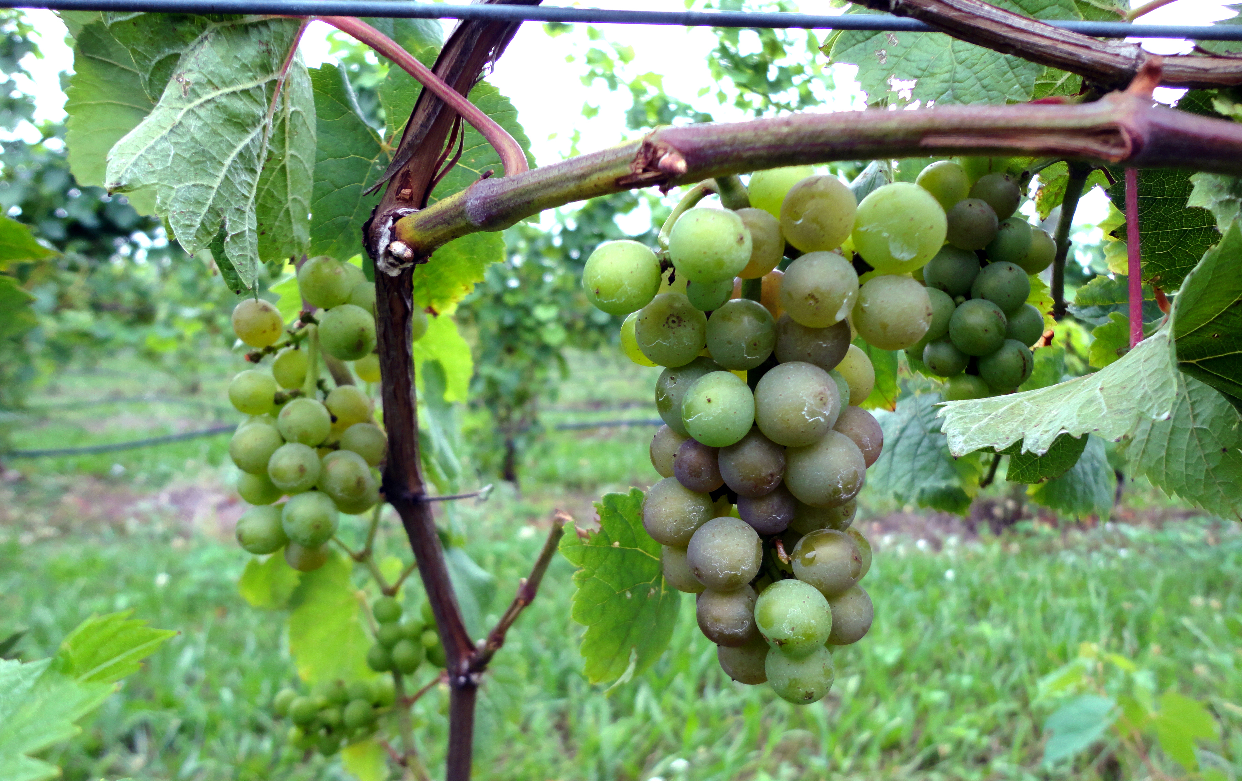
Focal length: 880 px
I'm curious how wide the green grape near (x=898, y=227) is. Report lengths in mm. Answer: Something like 16 mm.
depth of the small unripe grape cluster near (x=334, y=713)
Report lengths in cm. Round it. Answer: About 32 cm from the camera.
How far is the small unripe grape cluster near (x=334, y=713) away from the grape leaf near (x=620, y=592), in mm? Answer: Around 175 mm, point to point.
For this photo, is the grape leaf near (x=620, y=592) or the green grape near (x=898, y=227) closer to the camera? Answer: The green grape is nearer.
